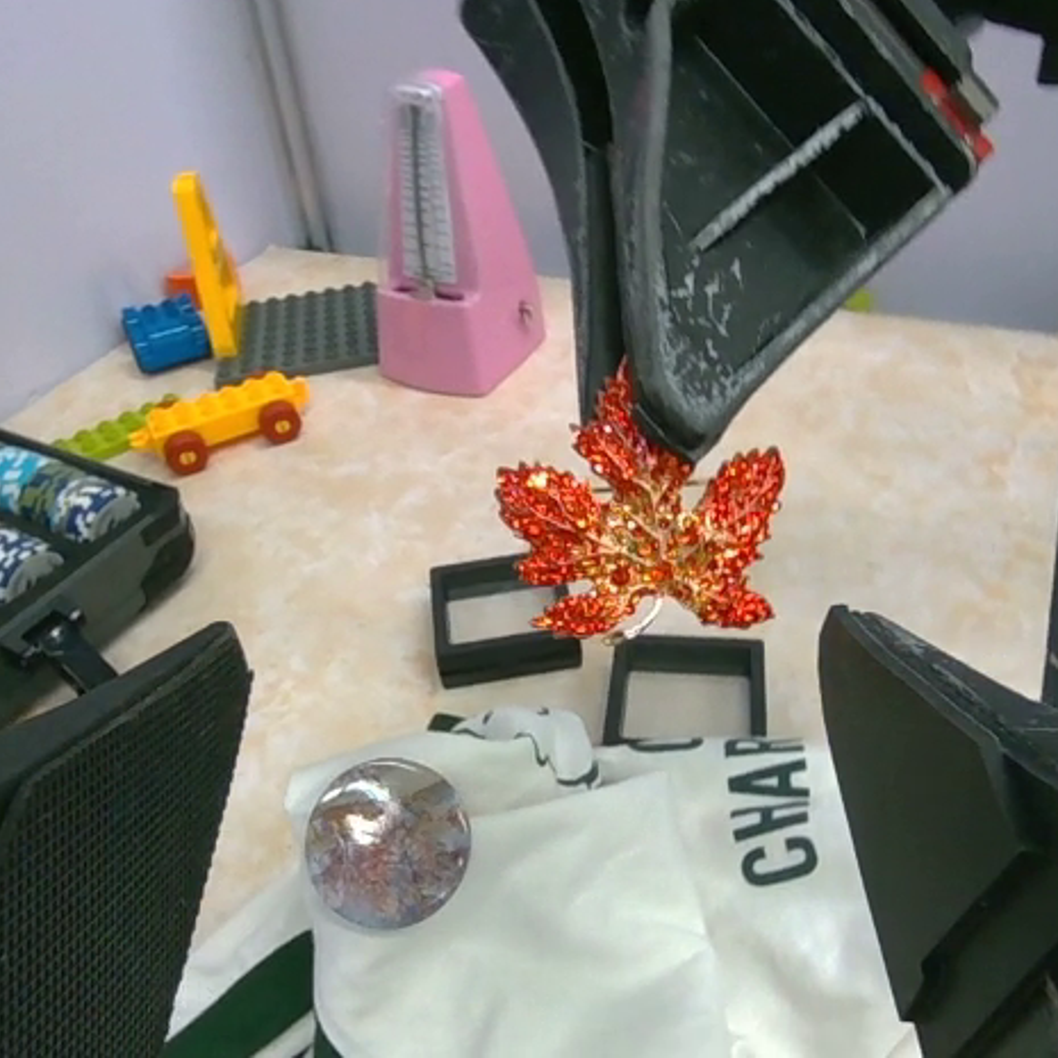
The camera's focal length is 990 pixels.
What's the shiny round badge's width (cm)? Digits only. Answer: 4.3
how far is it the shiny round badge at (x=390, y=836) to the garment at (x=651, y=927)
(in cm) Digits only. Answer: 9.8
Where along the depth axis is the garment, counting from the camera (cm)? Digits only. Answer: 30.8
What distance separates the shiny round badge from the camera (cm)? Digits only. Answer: 26.3
